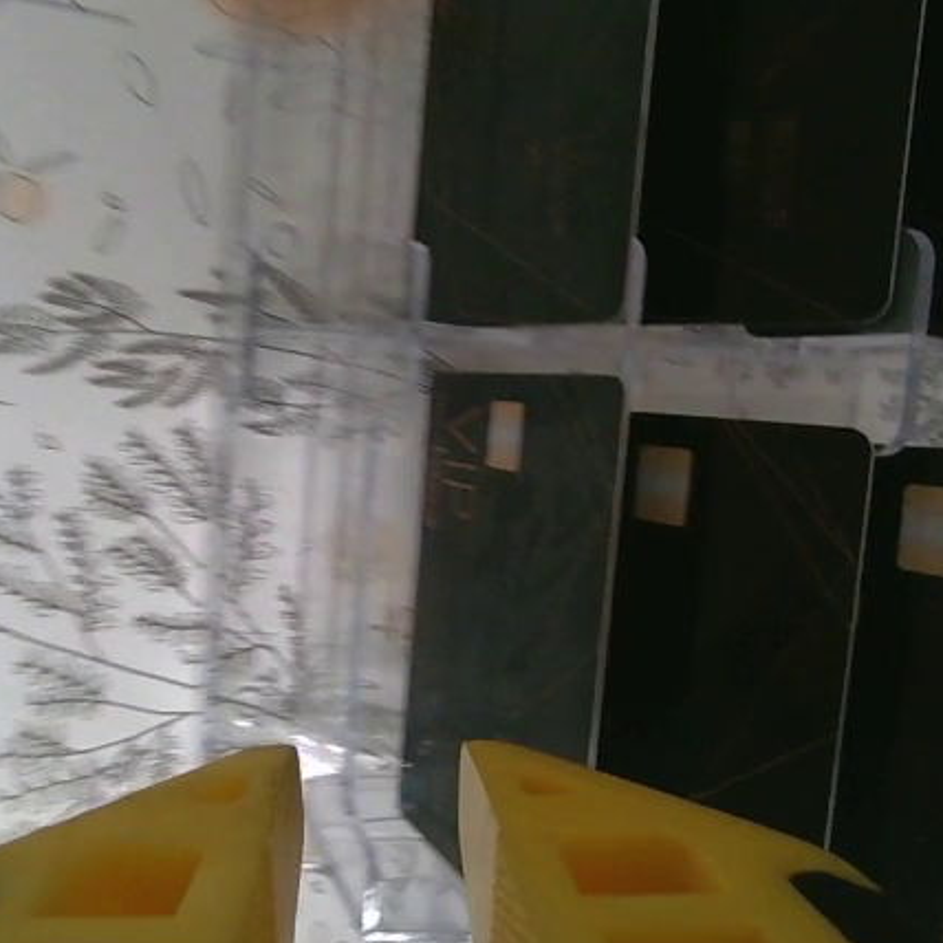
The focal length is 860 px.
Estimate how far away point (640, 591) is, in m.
0.125
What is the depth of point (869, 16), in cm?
10.7
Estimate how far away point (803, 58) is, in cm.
11.1
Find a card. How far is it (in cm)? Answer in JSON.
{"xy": [741, 512], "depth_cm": 11.4}
